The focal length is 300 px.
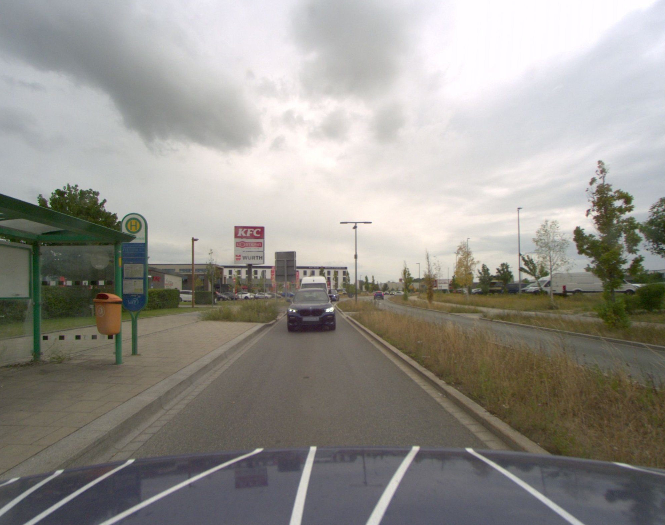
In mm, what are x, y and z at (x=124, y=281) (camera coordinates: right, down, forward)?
(-10226, 969, 14176)

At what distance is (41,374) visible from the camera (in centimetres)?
479

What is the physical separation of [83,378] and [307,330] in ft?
27.3

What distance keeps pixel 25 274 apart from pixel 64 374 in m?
1.91

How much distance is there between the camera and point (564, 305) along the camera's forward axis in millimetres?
23064

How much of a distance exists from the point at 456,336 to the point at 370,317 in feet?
17.7

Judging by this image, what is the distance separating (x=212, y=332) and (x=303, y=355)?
14.9 ft

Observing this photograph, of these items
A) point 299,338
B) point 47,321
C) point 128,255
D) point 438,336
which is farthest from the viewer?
point 128,255

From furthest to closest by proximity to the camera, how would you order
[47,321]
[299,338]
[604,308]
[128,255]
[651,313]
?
[651,313], [128,255], [47,321], [604,308], [299,338]

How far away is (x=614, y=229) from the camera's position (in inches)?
453

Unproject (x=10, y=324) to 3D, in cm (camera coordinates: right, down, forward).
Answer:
(-1226, 235, 1055)

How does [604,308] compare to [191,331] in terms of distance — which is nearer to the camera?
[191,331]

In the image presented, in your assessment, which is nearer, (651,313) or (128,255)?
(128,255)

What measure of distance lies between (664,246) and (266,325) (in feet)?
64.0

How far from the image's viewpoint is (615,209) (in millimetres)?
11535

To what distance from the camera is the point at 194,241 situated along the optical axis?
82.1 feet

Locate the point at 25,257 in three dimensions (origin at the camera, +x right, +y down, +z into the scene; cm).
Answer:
(-548, -9, 510)

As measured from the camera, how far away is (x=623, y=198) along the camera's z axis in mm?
11269

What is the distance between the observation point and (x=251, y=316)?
13.5 metres

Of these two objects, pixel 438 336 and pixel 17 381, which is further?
pixel 438 336

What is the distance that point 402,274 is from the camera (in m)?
40.1

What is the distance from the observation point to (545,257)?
79.5 feet

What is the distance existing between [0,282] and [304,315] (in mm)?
8005
